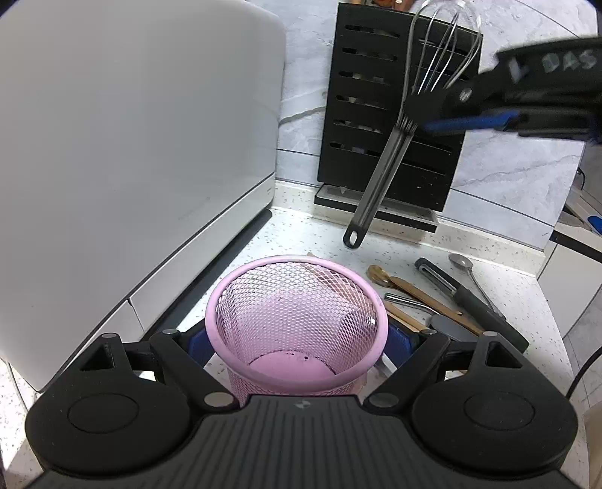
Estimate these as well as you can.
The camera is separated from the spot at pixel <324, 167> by 34.1 cm.
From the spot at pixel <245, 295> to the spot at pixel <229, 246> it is 20.3 cm.
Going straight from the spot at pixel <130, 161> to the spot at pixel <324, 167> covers 24.0 cm.
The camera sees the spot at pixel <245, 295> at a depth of 15.6 cm.
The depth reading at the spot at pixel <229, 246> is 34.7 cm.
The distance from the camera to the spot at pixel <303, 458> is 4.5 cm.
